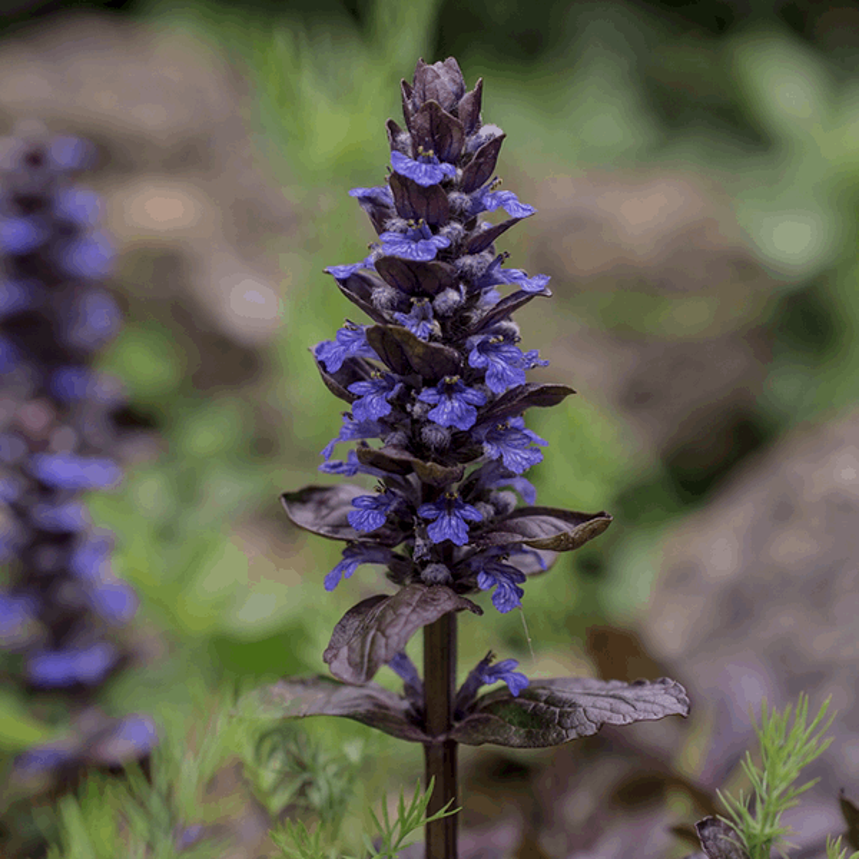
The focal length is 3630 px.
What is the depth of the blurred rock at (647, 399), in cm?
140.2
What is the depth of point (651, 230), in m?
1.523
